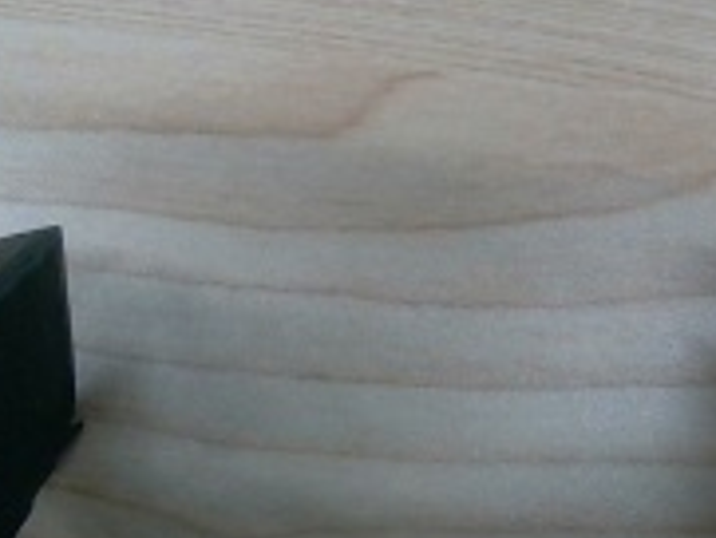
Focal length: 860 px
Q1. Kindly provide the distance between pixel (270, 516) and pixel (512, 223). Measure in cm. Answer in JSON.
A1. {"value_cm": 4.8}

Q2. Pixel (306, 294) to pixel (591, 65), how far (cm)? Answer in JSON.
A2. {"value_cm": 5.5}

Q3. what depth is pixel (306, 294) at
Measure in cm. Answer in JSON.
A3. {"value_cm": 10.8}

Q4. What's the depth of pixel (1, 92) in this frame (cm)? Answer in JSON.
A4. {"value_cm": 12.1}

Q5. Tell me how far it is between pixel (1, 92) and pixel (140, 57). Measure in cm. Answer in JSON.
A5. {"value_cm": 2.0}

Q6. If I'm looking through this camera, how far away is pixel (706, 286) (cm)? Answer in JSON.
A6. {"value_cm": 11.0}

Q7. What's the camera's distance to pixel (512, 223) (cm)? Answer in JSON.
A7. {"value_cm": 11.3}

